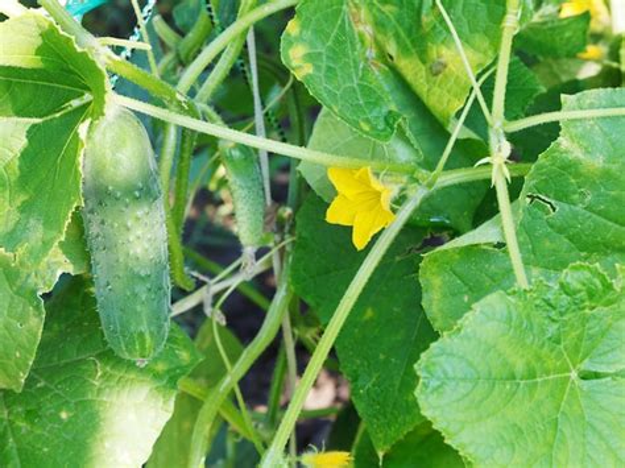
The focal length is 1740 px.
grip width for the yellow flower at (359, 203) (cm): 3
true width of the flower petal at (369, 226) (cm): 1
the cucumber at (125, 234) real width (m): 0.03
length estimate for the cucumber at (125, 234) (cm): 11
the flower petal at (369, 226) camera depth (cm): 77
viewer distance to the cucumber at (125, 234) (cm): 72
